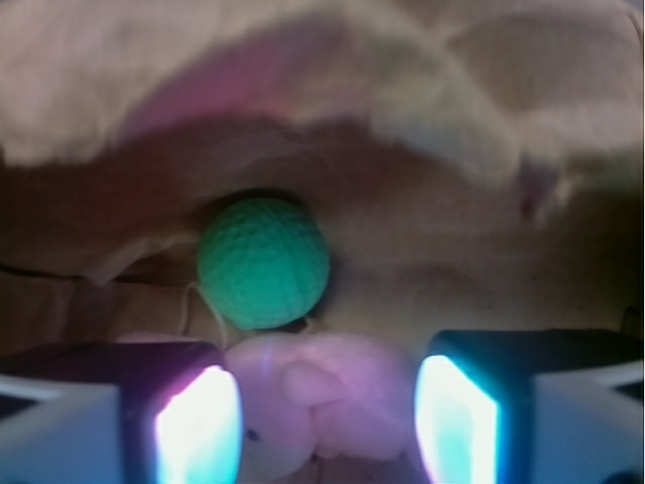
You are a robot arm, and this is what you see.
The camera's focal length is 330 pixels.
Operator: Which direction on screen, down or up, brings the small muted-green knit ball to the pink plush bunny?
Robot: down
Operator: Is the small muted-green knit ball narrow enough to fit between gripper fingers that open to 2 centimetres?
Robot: No
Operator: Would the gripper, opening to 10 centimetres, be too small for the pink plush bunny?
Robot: No
